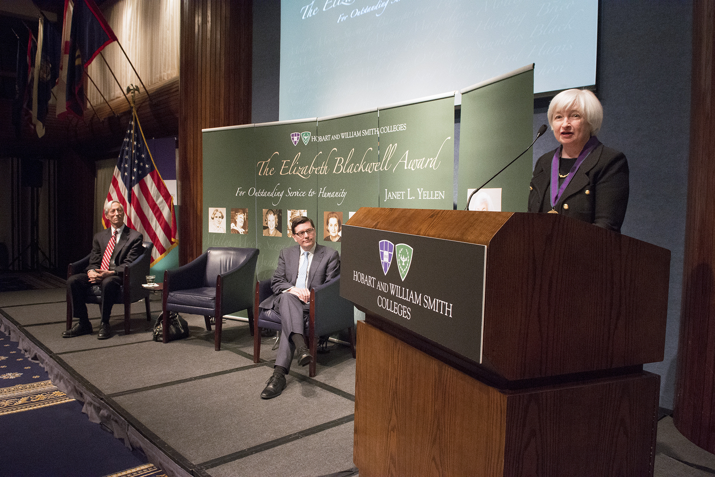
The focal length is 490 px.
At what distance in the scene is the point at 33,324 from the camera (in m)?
5.07

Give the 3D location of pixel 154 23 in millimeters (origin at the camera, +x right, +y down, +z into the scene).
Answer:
(-2930, -3102, 7074)

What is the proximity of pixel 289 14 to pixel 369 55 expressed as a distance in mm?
1238

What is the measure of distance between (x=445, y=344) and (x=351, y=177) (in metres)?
3.21

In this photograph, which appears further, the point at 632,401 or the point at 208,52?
the point at 208,52

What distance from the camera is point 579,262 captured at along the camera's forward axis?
37.4 inches

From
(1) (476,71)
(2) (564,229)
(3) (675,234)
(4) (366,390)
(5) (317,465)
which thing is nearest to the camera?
(2) (564,229)

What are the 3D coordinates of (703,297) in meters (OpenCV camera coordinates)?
(1.70, 0.29, 2.41)

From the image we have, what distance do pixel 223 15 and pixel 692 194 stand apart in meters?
4.98

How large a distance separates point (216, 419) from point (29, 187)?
32.5 feet

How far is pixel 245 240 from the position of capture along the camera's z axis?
4996mm

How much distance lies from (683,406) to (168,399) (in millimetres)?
2916

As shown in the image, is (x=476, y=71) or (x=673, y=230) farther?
(x=476, y=71)

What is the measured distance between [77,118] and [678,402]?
9.80m

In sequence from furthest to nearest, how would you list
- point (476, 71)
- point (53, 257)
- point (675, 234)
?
point (53, 257)
point (476, 71)
point (675, 234)

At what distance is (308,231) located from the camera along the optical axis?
387 centimetres

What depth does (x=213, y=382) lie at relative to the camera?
11.0 feet

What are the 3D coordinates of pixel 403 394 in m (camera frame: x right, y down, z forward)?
(0.12, 0.42, 1.31)

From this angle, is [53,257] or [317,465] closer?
[317,465]

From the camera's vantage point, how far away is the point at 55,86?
8.12m

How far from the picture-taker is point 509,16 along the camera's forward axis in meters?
3.35

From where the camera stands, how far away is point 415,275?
116 cm

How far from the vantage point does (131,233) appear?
16.3 ft
